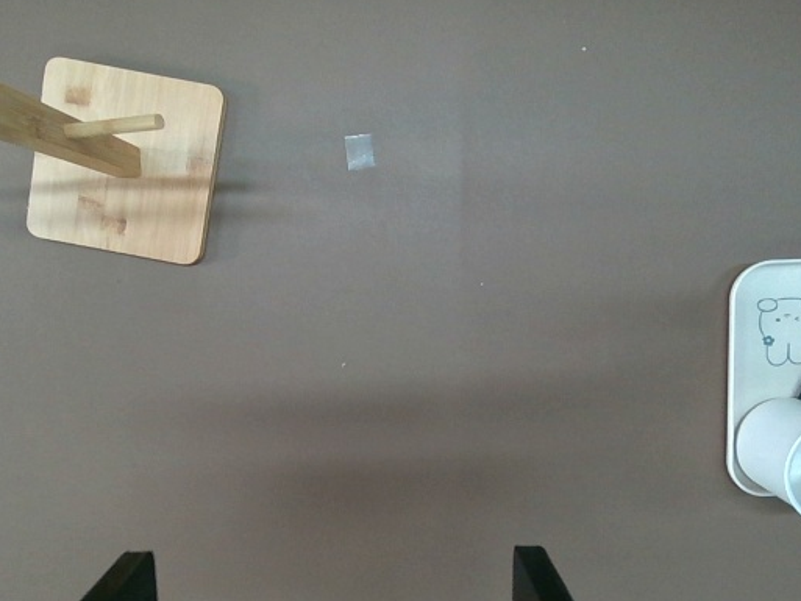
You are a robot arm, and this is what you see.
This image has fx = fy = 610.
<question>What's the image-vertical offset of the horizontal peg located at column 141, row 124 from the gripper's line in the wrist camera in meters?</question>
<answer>0.18 metres up</answer>
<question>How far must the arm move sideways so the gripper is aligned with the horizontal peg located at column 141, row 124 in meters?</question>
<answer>0.14 metres left</answer>
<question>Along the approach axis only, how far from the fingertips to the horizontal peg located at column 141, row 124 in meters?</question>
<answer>0.23 metres</answer>
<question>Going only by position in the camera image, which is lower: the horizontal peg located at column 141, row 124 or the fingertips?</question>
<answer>the fingertips</answer>
